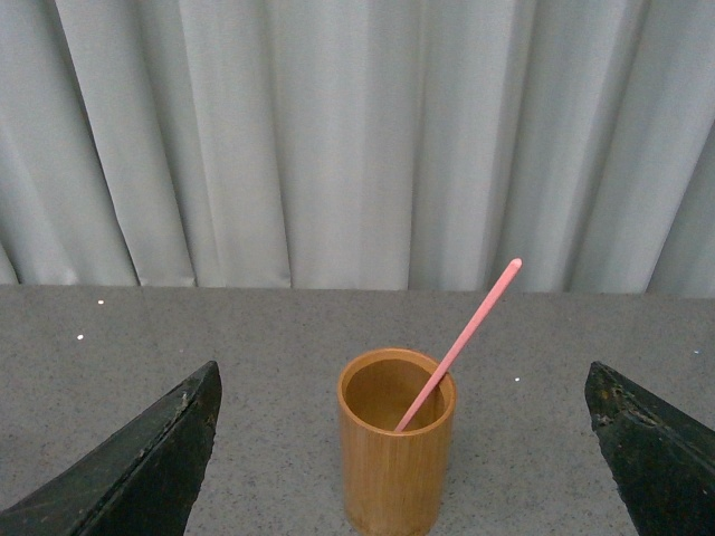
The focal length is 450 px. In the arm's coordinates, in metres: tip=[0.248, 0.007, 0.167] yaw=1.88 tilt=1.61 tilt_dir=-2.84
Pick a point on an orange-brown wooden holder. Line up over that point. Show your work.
Orange-brown wooden holder: pixel (393, 469)
Spot straight below the gripper: below the picture
Error right in the picture ~ 0.010 m
Error up in the picture ~ 0.121 m
Picture right, in the arm's axes = (cos(yaw), sin(yaw)) = (cos(1.88), sin(1.88)) = (-0.304, 0.953)
Picture up, in the arm's axes = (-sin(yaw), cos(yaw)) = (-0.953, -0.304)
Move = error right * picture right + error up * picture up = 0.010 * (-0.304, 0.953) + 0.121 * (-0.953, -0.304) = (-0.118, -0.027) m
Target = tip + move = (0.248, 0.007) + (-0.118, -0.027) = (0.130, -0.020) m
Distance to move = sqrt((-0.118)**2 + (-0.027)**2) = 0.121 m
Lined up to begin with (within 0.02 m)? 0.121 >= 0.02, so no
